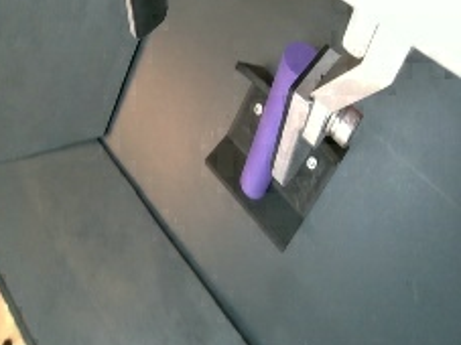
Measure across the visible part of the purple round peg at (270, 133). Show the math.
True span: about 14.7 cm
Edges: (249, 195), (302, 44)
Apparent span = sqrt((302 - 249)^2 + (195 - 44)^2) = 160 px
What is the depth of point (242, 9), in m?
0.385
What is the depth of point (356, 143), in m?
0.333
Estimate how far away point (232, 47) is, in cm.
39.6
